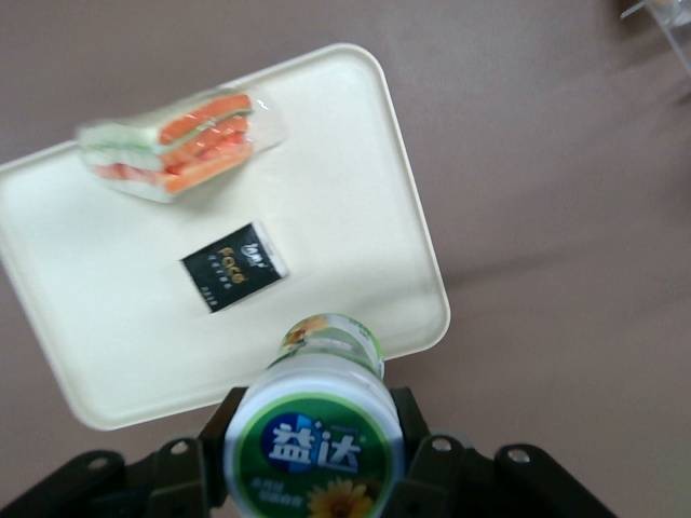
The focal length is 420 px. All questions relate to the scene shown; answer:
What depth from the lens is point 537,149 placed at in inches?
13.47

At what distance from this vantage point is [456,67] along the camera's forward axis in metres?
0.33

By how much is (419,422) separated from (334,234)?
0.26 meters

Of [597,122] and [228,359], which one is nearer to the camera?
[597,122]

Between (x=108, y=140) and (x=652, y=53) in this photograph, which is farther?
(x=652, y=53)

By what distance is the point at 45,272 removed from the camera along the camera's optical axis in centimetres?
39.2

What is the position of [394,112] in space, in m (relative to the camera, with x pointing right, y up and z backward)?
(0.037, 0.121, -0.343)

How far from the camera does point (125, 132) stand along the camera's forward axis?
27.6 cm

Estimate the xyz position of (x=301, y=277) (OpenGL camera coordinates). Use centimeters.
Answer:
(-4.4, -1.6, -37.5)

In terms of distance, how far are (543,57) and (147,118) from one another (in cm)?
30.5

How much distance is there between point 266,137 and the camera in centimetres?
35.2

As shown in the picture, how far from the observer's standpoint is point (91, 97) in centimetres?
35.9

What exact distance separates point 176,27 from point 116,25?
52 millimetres

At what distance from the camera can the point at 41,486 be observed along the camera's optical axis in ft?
0.30

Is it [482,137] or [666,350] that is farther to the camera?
[666,350]

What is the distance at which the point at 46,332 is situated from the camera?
0.40m

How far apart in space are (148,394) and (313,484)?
35.3 cm

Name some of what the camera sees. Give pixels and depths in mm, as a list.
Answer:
- tray [356, 194]: 358 mm
- green gum [317, 431]: 118 mm
- black packet [232, 266]: 348 mm
- sandwich [179, 144]: 273 mm
